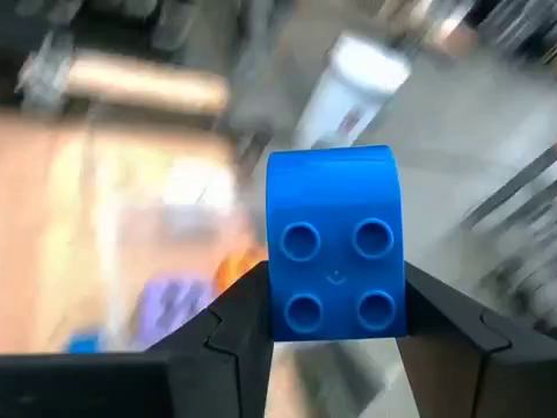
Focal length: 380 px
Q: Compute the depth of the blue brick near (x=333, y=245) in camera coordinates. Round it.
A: 9 centimeters
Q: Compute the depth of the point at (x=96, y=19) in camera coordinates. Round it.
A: 202 centimeters
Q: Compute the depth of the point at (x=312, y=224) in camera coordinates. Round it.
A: 9 centimeters
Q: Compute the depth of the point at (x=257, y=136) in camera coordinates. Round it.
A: 80 centimeters
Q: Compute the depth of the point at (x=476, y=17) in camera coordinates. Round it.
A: 498 centimeters
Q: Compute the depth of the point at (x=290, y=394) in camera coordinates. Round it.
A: 49 centimeters
